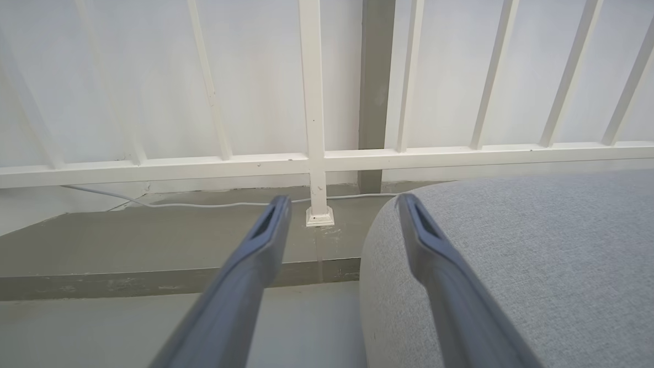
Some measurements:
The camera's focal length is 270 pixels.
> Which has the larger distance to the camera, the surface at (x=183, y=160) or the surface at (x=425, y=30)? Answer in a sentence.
Comparing how far the surface at (x=183, y=160) and the surface at (x=425, y=30) are from the camera, the farther is the surface at (x=425, y=30).
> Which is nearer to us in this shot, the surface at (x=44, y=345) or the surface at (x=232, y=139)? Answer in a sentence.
Between the surface at (x=44, y=345) and the surface at (x=232, y=139), the one closer to the camera is the surface at (x=44, y=345).
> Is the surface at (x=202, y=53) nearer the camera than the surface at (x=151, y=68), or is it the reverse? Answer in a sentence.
Between the surface at (x=151, y=68) and the surface at (x=202, y=53), the nearer to the camera turns out to be the surface at (x=202, y=53).
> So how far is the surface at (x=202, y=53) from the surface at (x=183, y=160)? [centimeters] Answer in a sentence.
The vector from the surface at (x=202, y=53) to the surface at (x=183, y=160) has a length of 24.4 centimetres.
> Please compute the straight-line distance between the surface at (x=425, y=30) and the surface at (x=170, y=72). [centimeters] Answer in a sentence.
The distance separating the surface at (x=425, y=30) and the surface at (x=170, y=72) is roughly 71.3 centimetres.
